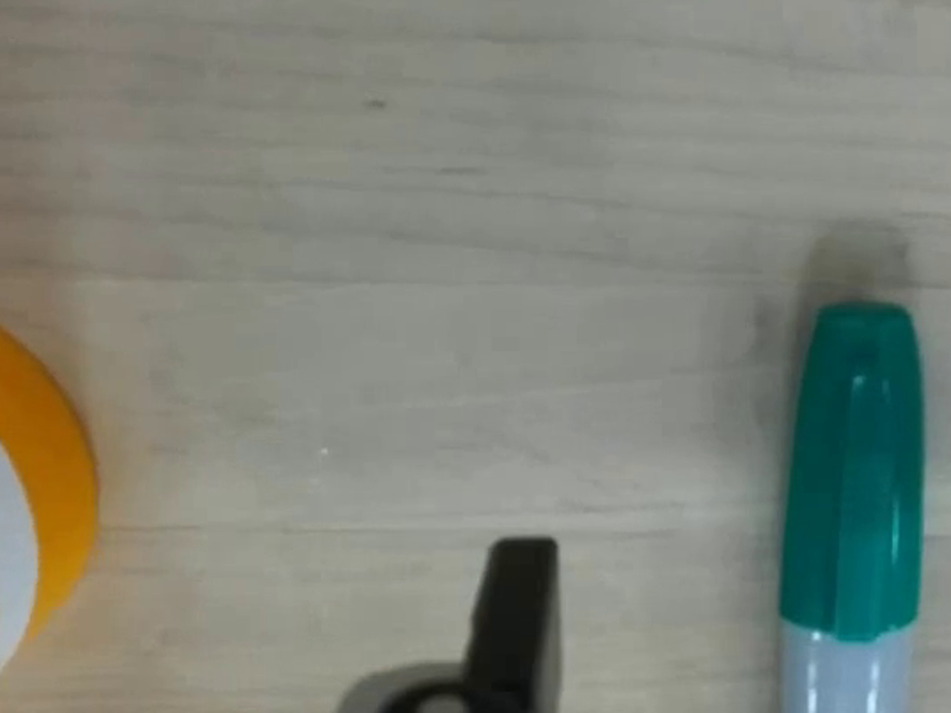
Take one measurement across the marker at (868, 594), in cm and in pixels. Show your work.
Real size ≈ 2.1 cm
Edges: (782, 589), (918, 597)
Apparent size = √((918 − 782)² + (597 − 589)²) = 136 px
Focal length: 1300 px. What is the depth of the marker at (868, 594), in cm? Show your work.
Distance = focal length × real size ÷ apparent size = 1300 × 2.1 ÷ 136 = 20.1 cm
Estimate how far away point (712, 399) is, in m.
0.210
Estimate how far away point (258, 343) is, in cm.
20.7
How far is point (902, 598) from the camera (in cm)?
20.5
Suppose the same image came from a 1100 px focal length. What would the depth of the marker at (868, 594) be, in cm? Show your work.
Distance = focal length × real size ÷ apparent size = 1100 × 2.1 ÷ 136 = 17.0 cm
